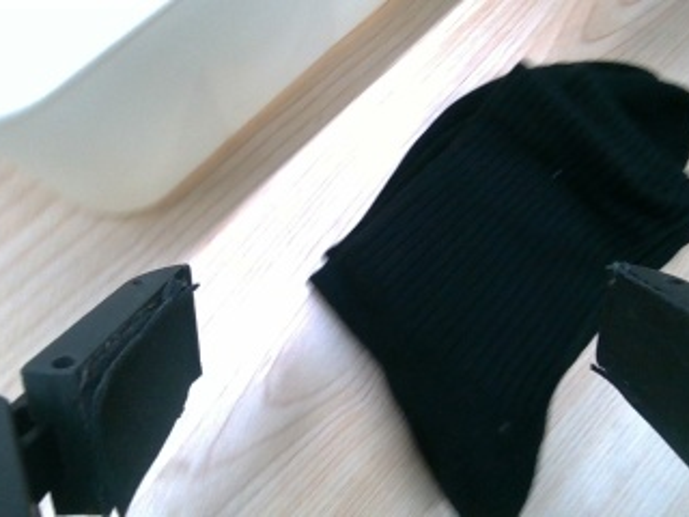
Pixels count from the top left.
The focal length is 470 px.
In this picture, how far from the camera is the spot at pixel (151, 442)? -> Somewhere near 7.6 centimetres.
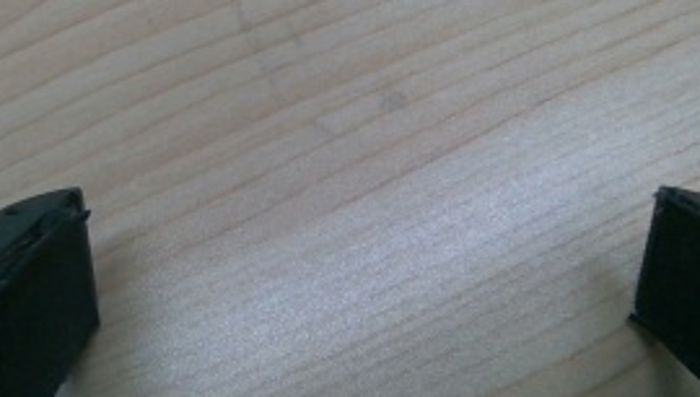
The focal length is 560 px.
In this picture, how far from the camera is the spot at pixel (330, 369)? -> Somewhere near 9.5 centimetres.
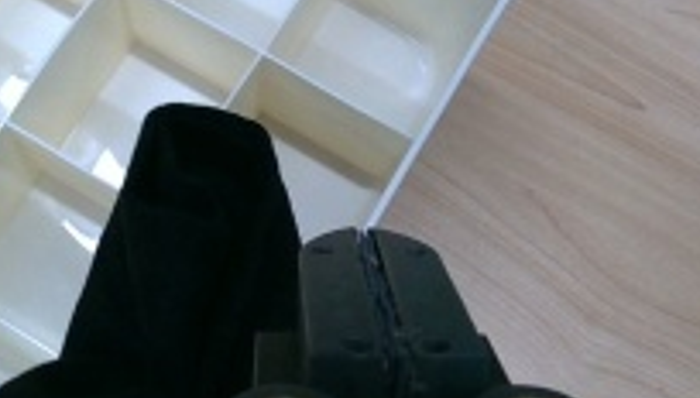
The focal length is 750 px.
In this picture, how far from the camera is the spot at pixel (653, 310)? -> Somewhere near 28.9 centimetres.
